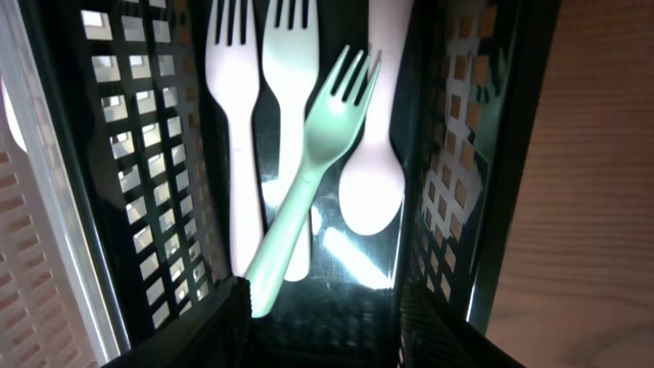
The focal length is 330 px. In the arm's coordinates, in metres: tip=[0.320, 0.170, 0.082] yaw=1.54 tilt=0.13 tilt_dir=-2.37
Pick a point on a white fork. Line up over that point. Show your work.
White fork: pixel (289, 56)
Spot straight below the gripper: (340, 195)
Gap right in the image ≈ -0.024 m
Gap up in the image ≈ 0.068 m
Image right, in the arm's axes = (cos(yaw), sin(yaw)) = (cos(1.54), sin(1.54)) = (0.031, 1.000)
Image up, in the arm's axes = (-sin(yaw), cos(yaw)) = (-1.000, 0.031)
Move = gap right × image right + gap up × image up = -0.024 × (0.031, 1.000) + 0.068 × (-1.000, 0.031) = (-0.069, -0.022) m
Target = tip + move = (0.320, 0.170) + (-0.069, -0.022) = (0.251, 0.148) m
Distance to move = √((-0.069)² + (-0.022)²) = 0.072 m
Already lined up (within 0.02 m)? 0.072 ≥ 0.02, so no
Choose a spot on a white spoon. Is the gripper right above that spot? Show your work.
White spoon: pixel (371, 185)
Spot straight below the gripper: (340, 195)
Gap right in the image ≈ 0.017 m
Gap up in the image ≈ 0.007 m
Image right, in the arm's axes = (cos(yaw), sin(yaw)) = (cos(1.54), sin(1.54)) = (0.031, 1.000)
Image up, in the arm's axes = (-sin(yaw), cos(yaw)) = (-1.000, 0.031)
Move = gap right × image right + gap up × image up = 0.017 × (0.031, 1.000) + 0.007 × (-1.000, 0.031) = (-0.006, 0.017) m
Target = tip + move = (0.320, 0.170) + (-0.006, 0.017) = (0.314, 0.187) m
Distance to move = √((-0.006)² + 0.017²) = 0.018 m
Lined up (within 0.02 m)? 0.018 < 0.02, so yes
